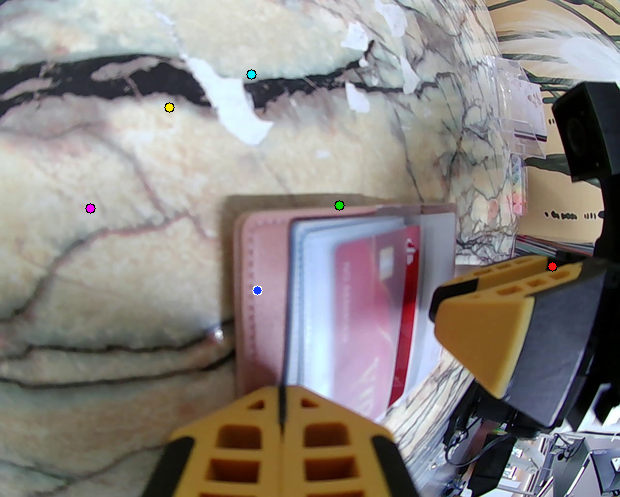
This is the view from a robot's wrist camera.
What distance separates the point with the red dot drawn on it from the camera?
The depth is 105 mm.
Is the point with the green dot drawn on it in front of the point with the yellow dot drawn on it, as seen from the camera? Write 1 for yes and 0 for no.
0
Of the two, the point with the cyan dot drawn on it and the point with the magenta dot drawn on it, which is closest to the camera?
The point with the magenta dot drawn on it is closer to the camera.
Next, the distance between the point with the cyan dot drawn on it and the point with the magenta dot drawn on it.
About 56 mm, straight-line.
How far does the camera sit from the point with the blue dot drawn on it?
Around 82 mm.
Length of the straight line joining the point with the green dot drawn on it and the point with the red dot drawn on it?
About 107 mm apart.
